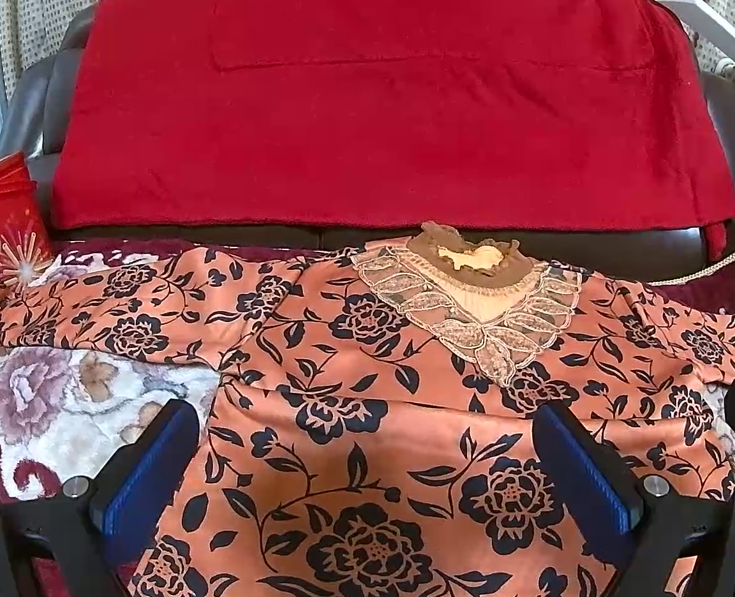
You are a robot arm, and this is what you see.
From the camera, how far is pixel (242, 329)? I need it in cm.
approx. 36.6 centimeters

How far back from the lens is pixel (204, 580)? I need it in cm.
approx. 19.6 centimeters

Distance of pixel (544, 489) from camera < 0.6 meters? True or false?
true

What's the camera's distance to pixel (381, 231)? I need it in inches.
approx. 21.1 inches

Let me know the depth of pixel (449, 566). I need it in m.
approx. 0.197 meters

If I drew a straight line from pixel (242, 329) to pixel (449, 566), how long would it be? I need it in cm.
approx. 27.6 centimeters

